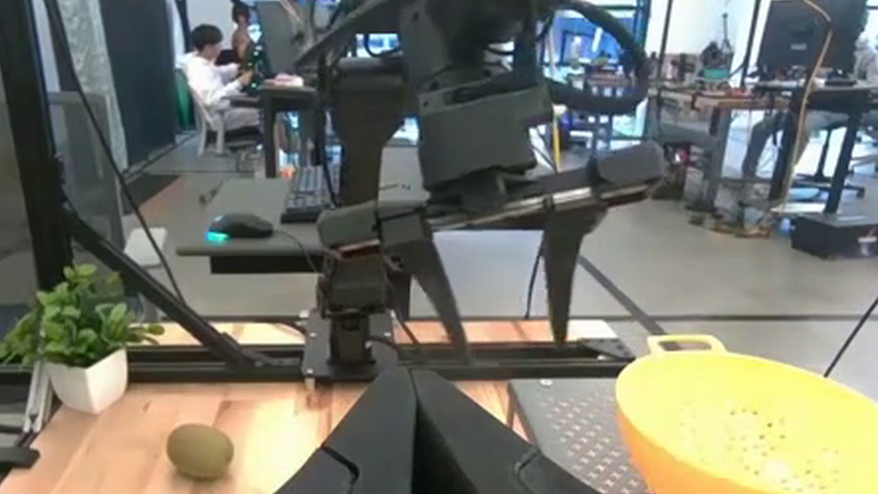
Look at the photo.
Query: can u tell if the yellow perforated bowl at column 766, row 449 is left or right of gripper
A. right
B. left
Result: A
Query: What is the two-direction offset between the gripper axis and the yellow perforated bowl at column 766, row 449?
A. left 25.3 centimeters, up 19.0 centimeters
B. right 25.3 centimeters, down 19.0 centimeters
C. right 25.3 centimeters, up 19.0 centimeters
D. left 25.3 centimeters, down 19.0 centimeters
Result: B
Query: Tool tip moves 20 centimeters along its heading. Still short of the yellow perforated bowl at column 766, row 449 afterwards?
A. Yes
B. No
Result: A
